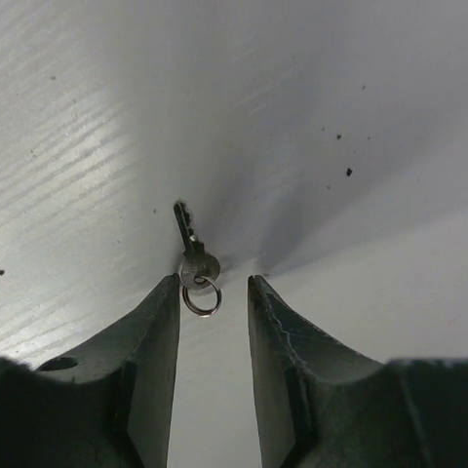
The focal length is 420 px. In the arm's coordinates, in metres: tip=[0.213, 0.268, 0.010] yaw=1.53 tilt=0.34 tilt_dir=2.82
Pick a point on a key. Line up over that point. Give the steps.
Key: at (200, 263)
Going straight down, the gripper lands at: (212, 279)
Offset right in the image ≈ -0.003 m
Offset up in the image ≈ 0.007 m
Image right, in the arm's axes = (cos(yaw), sin(yaw)) = (cos(1.53), sin(1.53)) = (0.041, 0.999)
Image up, in the arm's axes = (-sin(yaw), cos(yaw)) = (-0.999, 0.041)
Move = offset right × image right + offset up × image up = -0.003 × (0.041, 0.999) + 0.007 × (-0.999, 0.041) = (-0.007, -0.003) m
Goal = tip + move = (0.213, 0.268) + (-0.007, -0.003) = (0.206, 0.265) m
Length of the move = √((-0.007)² + (-0.003)²) = 0.008 m
Lined up already (within 0.02 m)? 0.008 < 0.02, so yes
